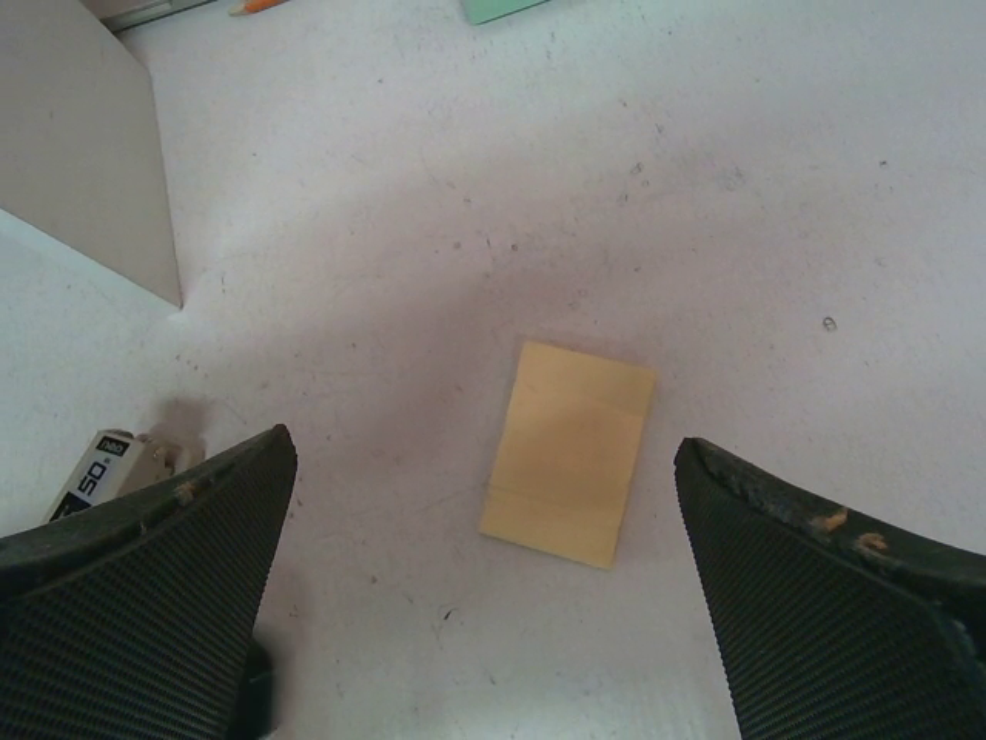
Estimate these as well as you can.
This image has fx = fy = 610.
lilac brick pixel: lilac brick not found
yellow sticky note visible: yes
